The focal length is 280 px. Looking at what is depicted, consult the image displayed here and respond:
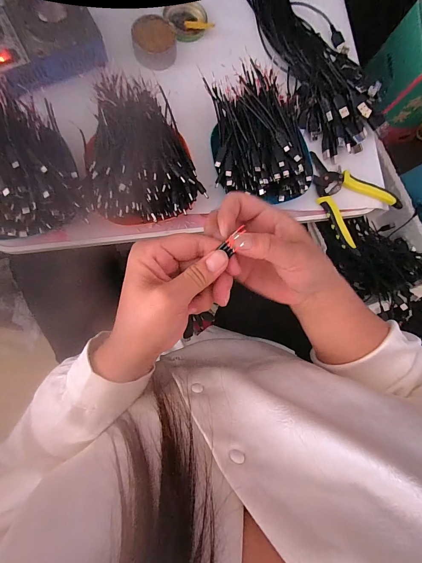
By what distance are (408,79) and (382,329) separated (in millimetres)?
604

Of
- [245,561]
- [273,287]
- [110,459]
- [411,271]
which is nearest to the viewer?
[245,561]

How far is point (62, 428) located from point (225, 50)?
21.44 inches

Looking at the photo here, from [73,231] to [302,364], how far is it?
0.326 meters

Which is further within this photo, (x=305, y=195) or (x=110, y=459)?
(x=305, y=195)

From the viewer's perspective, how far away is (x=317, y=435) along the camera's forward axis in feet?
0.659

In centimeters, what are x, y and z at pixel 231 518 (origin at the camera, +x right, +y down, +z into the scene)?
(1.2, 14.1, 17.0)

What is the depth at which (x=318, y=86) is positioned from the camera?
0.422 meters

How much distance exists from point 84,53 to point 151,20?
11.2 cm

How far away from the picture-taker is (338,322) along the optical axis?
0.289 metres

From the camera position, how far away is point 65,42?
37.5 centimetres

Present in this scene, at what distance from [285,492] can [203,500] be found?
0.052 meters

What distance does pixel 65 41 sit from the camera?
1.230 ft

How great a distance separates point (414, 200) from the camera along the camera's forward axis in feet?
2.291

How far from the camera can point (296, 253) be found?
0.229 m

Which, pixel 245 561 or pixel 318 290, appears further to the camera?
pixel 318 290

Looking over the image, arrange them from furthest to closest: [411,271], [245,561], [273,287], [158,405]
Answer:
[411,271], [273,287], [158,405], [245,561]

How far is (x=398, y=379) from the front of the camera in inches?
11.78

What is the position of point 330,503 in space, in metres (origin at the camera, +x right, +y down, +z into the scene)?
(0.072, 0.135, 0.173)

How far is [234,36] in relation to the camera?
0.446 metres

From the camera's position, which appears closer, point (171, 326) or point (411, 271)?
point (171, 326)

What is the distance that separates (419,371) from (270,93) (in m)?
0.382

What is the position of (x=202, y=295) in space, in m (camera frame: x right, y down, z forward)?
(-0.007, 0.012, 0.234)
